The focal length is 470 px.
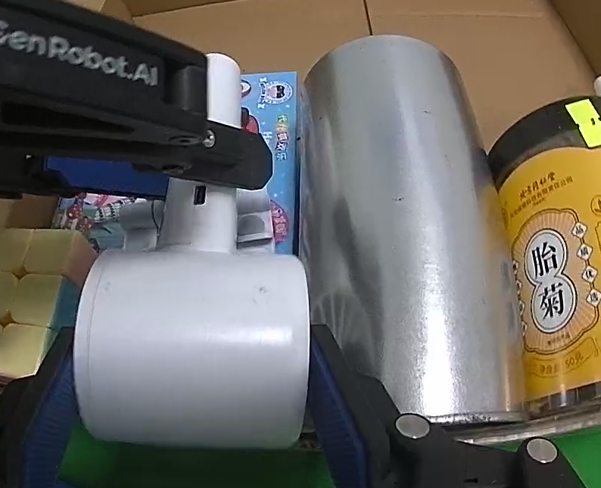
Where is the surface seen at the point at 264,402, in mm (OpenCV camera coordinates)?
(-7, 38, 108)

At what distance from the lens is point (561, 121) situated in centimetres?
16.0

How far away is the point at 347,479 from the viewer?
83 mm

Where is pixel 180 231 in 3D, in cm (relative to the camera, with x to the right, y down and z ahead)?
(-3.4, -0.3, 13.0)

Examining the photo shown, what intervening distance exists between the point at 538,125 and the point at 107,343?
0.172 m

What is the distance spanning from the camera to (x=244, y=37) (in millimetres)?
294

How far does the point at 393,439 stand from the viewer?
8.2 centimetres

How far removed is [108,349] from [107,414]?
1.8 centimetres

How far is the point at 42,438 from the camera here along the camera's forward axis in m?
0.074

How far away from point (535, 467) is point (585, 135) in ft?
0.427

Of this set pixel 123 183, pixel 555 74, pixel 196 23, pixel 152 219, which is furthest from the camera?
pixel 196 23

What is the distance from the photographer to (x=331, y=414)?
0.096m

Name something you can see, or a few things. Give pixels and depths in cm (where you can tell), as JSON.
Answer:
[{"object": "yellow jar", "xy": [584, 262]}, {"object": "barrel", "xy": [191, 355], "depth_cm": 10.5}]

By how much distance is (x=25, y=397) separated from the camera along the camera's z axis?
3.15 inches

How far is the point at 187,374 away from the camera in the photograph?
10.4 centimetres

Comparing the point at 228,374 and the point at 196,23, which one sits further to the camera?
the point at 196,23

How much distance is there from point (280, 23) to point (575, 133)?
217 millimetres

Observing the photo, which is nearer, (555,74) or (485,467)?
(485,467)
